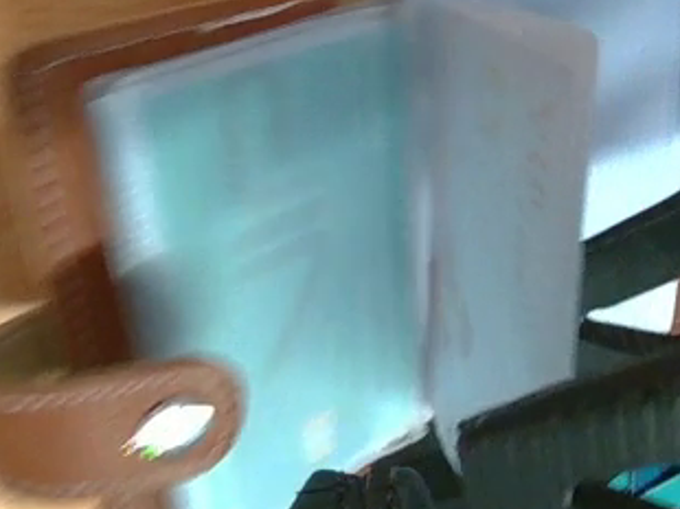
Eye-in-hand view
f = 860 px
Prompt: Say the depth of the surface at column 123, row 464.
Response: 125 mm.

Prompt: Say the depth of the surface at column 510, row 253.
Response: 126 mm.

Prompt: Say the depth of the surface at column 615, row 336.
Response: 148 mm.

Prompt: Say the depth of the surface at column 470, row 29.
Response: 128 mm.

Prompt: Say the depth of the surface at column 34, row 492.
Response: 125 mm.

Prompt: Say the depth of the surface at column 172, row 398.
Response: 124 mm.

